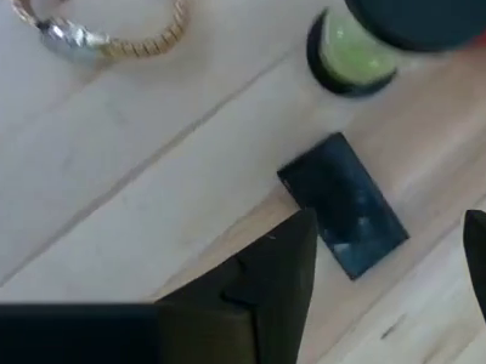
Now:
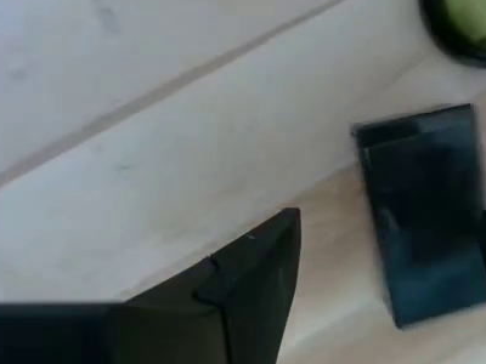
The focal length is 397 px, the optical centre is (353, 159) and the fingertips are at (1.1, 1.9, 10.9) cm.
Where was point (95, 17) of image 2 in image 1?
[109, 118]
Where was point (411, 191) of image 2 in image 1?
[324, 189]
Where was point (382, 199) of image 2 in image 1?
[308, 204]
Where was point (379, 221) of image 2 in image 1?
[313, 216]
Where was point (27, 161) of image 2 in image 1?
[80, 214]
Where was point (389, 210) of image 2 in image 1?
[314, 208]
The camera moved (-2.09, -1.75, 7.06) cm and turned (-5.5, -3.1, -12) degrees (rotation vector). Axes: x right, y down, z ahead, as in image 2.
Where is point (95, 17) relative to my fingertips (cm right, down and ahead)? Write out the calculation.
Match in image 1: (109, 118)
Lens distortion: small
Without the rotation = (109, 118) rotated by (5.5, 3.1, 12) degrees = (150, 34)
Parallax in x = 150 − 95 = 55 px
Pixels from centre = 150 − 353 = -203 px
Depth = (focal length × move right − pixels from centre × move ahead) / parallax = (397 × (-2.09) − (-203) × 7.06) / 55 = (-829.73 − (-1433.18)) / 55 = 603.45 / 55 = 11.0 cm
Right of the camera = (x − centre x) × depth / focal length = (95 − 353) × 11.0 / 397 = -7.1 cm
Down from the camera = (y − centre y) × depth / focal length = (17 − 159) × 11.0 / 397 = -3.9 cm
Offset = (right, down, depth) − fingertips = (-7.1, -3.9, 11.0) − (1.1, 1.9, 10.9) = (-8.2, -5.8, 0.1) cm
Between the fingers? no
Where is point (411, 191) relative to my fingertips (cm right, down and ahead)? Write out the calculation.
Match in image 1: (324, 189)
Lens distortion: small
Without the rotation = (324, 189) rotated by (5.5, 3.1, 12) degrees = (344, 147)
Parallax in x = 344 − 411 = -67 px
Pixels from centre = 344 − 353 = -9 px
Depth = (focal length × move right − pixels from centre × move ahead) / parallax = (397 × (-2.09) − (-9) × 7.06) / (-67) = (-829.73 − (-63.54)) / (-67) = -766.19 / (-67) = 11.4 cm
Right of the camera = (x − centre x) × depth / focal length = (411 − 353) × 11.4 / 397 = 1.7 cm
Down from the camera = (y − centre y) × depth / focal length = (191 − 159) × 11.4 / 397 = 0.9 cm
Offset = (right, down, depth) − fingertips = (1.7, 0.9, 11.4) − (1.1, 1.9, 10.9) = (0.6, -1.0, 0.5) cm
Between the fingers? maybe
